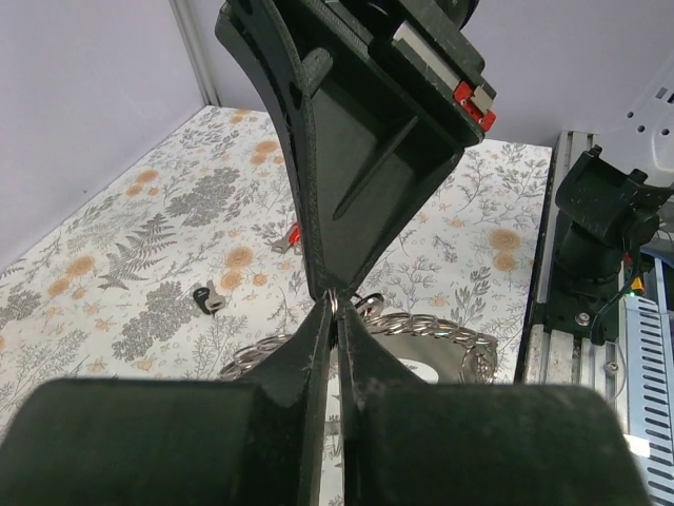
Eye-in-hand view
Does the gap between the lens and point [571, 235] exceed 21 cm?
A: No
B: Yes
B: Yes
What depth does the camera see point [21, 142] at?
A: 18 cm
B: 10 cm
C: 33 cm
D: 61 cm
D: 61 cm
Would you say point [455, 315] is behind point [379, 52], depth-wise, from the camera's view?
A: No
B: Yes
B: Yes
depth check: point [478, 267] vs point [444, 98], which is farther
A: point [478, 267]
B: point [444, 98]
A: point [478, 267]
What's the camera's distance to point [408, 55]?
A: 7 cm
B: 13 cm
B: 13 cm
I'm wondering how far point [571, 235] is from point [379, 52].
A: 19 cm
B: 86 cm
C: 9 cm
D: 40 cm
D: 40 cm
